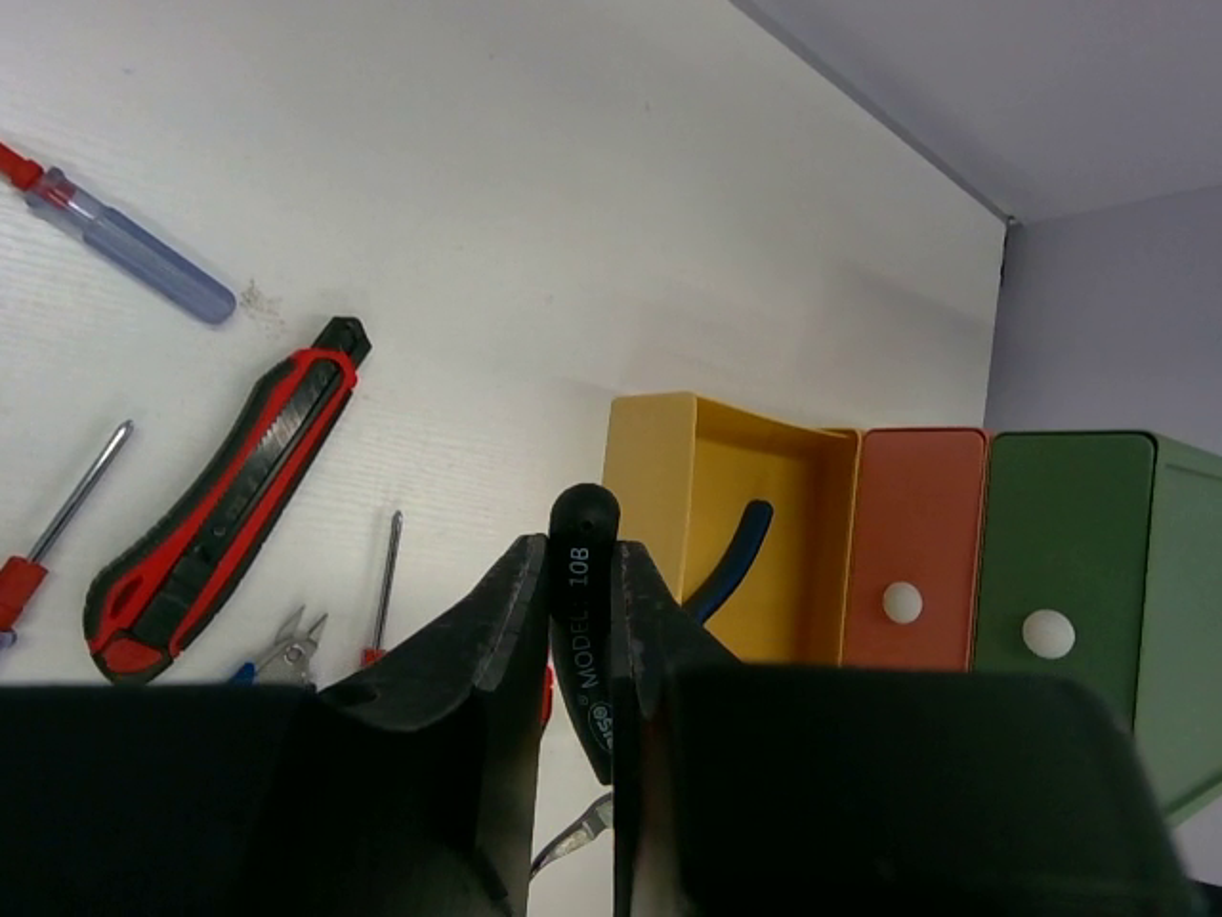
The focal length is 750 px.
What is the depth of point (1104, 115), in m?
0.551
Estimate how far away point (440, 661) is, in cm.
8.5
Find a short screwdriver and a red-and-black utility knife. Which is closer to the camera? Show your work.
Short screwdriver: pixel (396, 524), depth ~ 33.3 cm
Red-and-black utility knife: pixel (149, 602), depth ~ 26.0 cm
Comparison: 26.0 < 33.3
Closer: red-and-black utility knife
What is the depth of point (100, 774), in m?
0.031
